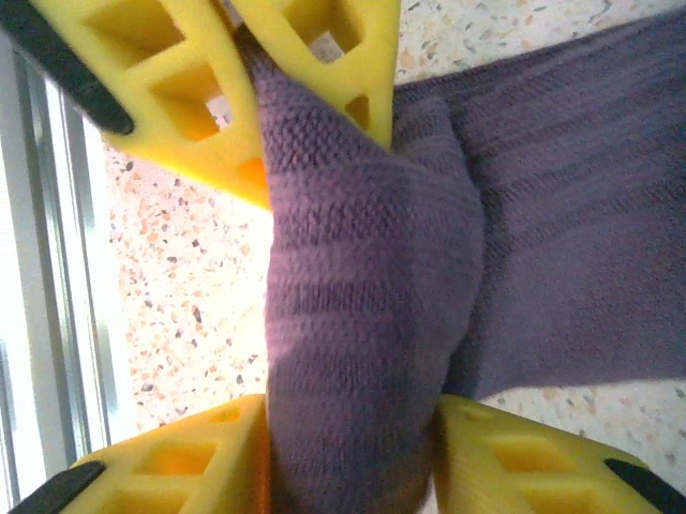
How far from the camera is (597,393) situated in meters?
0.106

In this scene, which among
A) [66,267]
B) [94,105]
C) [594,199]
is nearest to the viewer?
[94,105]

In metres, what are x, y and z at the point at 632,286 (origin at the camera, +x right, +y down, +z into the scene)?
(0.069, 0.006, 0.100)

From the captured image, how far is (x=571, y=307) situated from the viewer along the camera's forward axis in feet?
0.341

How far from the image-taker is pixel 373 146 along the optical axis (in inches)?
2.60

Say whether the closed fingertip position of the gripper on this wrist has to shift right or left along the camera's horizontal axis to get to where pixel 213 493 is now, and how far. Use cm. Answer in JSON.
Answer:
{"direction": "left", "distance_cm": 1.9}

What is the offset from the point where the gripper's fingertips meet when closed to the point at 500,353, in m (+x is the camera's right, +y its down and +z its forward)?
(0.039, -0.011, 0.015)

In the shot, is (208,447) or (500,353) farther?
(500,353)

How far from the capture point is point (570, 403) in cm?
10.8

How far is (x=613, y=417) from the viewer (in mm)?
105

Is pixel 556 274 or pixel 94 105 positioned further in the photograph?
pixel 556 274

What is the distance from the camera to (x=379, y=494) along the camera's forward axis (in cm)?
6.8

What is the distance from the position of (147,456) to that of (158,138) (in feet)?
0.168

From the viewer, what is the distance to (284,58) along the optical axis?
0.213 ft

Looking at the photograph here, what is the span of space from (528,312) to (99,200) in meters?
0.139

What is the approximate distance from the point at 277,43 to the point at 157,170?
8.7 centimetres

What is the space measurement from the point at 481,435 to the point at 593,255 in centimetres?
5.8

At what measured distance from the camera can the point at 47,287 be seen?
14.9 cm

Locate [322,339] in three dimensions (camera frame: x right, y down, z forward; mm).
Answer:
(-3, 12, 65)

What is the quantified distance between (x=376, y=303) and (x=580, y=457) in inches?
1.53

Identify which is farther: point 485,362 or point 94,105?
point 485,362

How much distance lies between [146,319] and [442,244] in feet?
0.359

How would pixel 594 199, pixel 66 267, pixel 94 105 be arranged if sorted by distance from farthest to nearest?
pixel 66 267 > pixel 594 199 > pixel 94 105

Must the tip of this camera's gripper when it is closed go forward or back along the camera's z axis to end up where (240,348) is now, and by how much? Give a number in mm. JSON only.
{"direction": "forward", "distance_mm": 38}

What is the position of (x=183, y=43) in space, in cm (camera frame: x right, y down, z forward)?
(-2.3, -3.2, 6.1)

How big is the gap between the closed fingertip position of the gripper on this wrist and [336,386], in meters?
0.032

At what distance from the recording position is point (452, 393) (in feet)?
0.357
